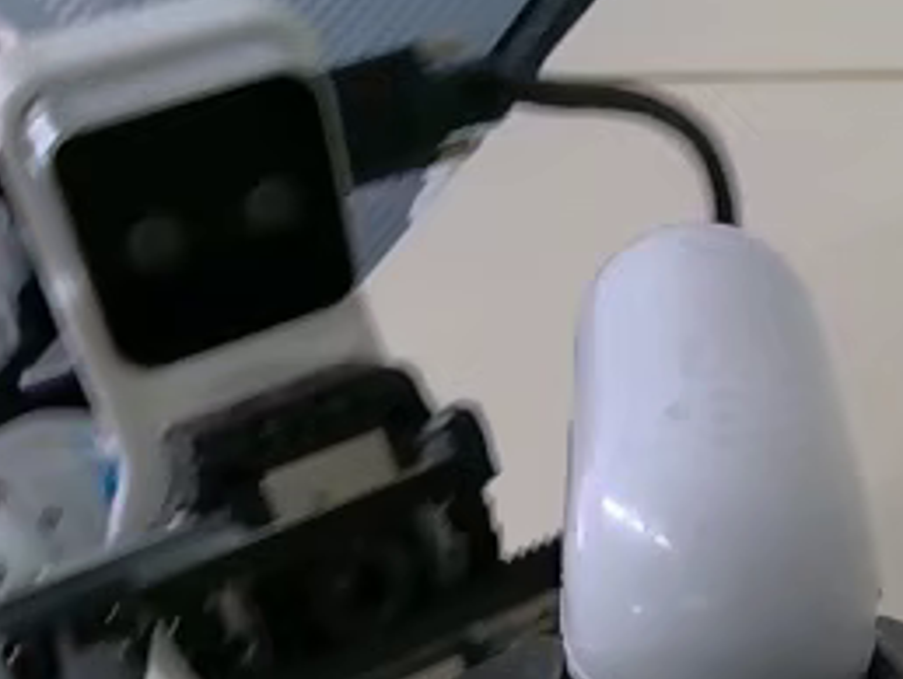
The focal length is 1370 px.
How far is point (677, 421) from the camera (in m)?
0.09
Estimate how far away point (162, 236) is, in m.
0.19
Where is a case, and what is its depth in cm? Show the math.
Position in the image: (705, 537)
Edge pixels: (561, 584), (876, 584)
Size in the image = 876 - 561 = 315 px
Real size: about 2.0 cm
Distance from the camera = focal length * real size / size in the image = 1370 * 2.0 / 315 = 8.7 cm
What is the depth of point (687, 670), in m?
0.08
